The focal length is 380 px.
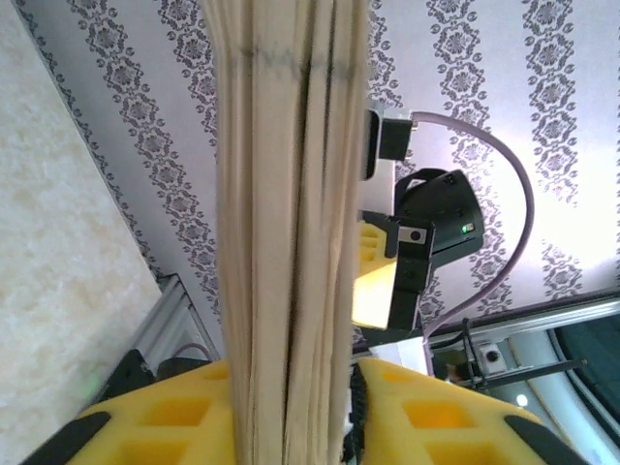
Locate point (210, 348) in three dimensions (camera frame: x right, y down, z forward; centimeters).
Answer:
(-20.5, 24.8, 83.8)

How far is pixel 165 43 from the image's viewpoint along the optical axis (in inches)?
24.30

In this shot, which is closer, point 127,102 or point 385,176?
point 385,176

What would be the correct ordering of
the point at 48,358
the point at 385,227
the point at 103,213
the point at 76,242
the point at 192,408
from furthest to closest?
the point at 103,213 > the point at 76,242 > the point at 48,358 > the point at 385,227 > the point at 192,408

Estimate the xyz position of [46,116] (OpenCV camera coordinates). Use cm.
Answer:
(-36.9, -17.1, 54.2)

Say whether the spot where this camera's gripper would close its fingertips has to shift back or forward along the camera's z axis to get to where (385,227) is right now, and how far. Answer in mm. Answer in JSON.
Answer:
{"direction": "forward", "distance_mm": 108}

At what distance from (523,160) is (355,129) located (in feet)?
2.37

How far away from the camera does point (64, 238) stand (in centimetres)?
51.5

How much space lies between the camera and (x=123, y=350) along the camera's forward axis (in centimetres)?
57.2

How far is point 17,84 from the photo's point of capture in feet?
1.66

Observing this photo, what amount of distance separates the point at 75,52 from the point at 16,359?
19.58 inches

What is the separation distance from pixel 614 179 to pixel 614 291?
9.44 inches

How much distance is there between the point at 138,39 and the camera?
0.62 m

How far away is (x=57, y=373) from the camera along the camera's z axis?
0.45 meters

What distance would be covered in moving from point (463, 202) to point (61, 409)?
1.608ft

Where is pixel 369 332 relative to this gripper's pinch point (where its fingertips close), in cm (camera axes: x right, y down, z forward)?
(6.2, 5.9, 27.1)

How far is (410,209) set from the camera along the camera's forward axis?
0.29 meters

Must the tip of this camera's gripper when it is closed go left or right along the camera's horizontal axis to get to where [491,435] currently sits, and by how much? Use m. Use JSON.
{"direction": "right", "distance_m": 0.028}

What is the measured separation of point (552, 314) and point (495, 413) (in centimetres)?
84.6

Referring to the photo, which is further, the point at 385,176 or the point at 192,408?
the point at 385,176

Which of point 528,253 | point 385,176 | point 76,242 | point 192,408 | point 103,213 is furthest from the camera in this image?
point 528,253

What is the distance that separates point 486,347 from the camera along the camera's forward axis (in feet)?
2.59

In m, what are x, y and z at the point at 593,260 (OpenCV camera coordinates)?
(0.563, 0.047, 0.732)

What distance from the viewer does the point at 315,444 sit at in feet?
0.21

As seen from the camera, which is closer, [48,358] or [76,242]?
[48,358]

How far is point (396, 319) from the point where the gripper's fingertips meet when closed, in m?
0.15
